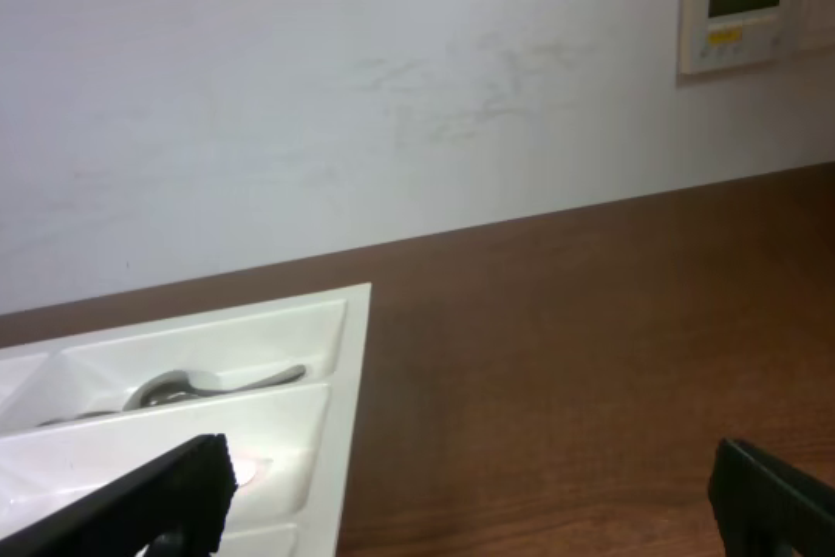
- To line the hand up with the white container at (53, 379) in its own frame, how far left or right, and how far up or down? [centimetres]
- It's 32.9 cm to the left and 16.7 cm down.
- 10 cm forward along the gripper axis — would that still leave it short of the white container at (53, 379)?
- yep
